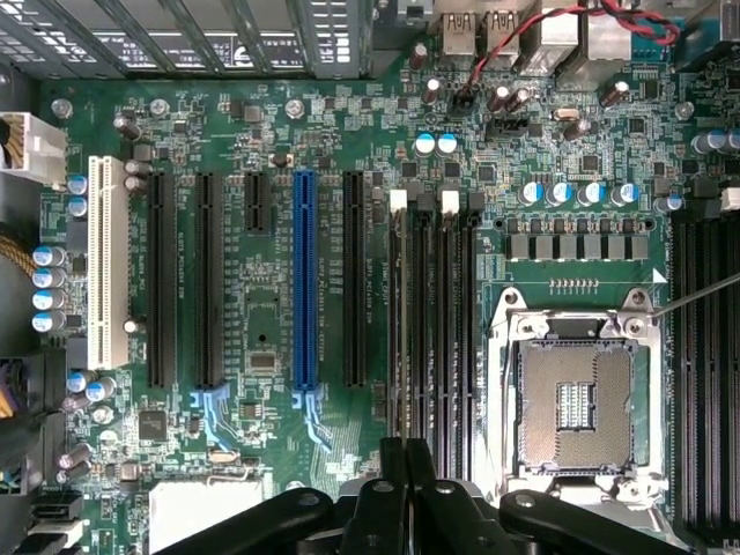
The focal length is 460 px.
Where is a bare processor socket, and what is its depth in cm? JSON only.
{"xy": [575, 399], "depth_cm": 19.7}
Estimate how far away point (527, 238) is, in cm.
19.4
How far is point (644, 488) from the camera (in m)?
0.195
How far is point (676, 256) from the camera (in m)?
0.198
